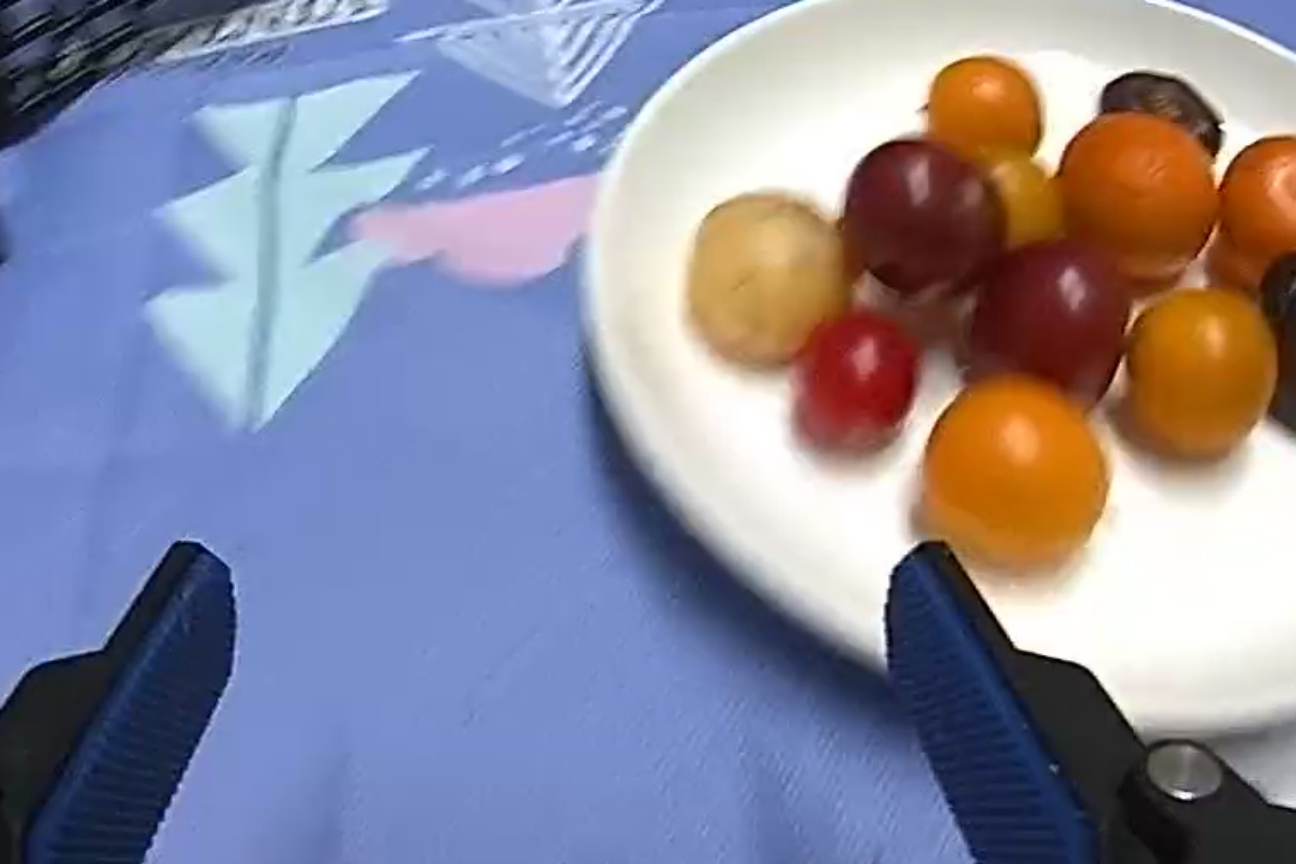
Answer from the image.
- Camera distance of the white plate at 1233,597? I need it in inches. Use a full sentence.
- The camera sees the white plate at 1233,597 at a depth of 7.3 inches.
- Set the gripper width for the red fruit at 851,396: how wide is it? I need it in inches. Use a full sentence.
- From the image, the width of the red fruit at 851,396 is estimated at 1.0 inches.
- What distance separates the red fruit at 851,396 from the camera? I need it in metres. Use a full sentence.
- Seen from the camera, the red fruit at 851,396 lies at a depth of 0.218 metres.
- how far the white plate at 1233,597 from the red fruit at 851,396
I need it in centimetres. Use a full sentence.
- The direct distance between the white plate at 1233,597 and the red fruit at 851,396 works out to 9.9 centimetres.
